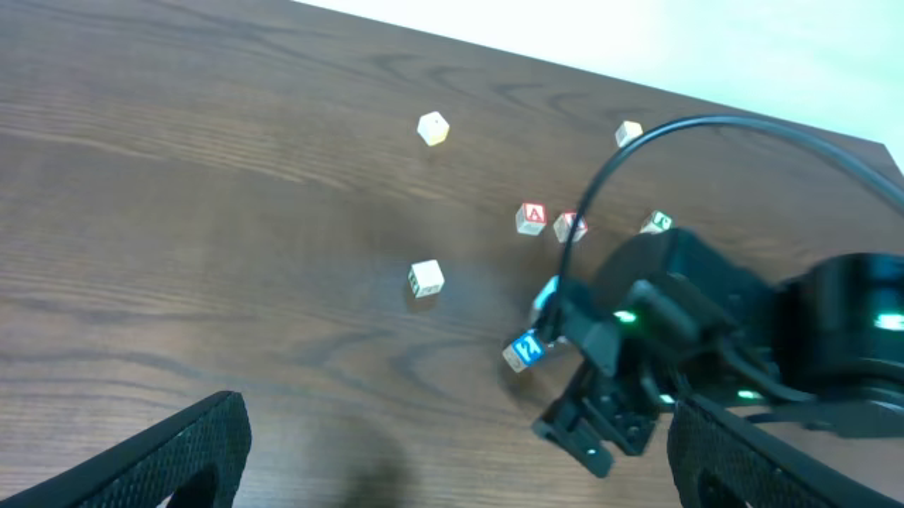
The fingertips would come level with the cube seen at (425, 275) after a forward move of 38.0 centimetres.
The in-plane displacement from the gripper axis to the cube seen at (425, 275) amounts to 3.3 centimetres to the left and 17.6 centimetres down.
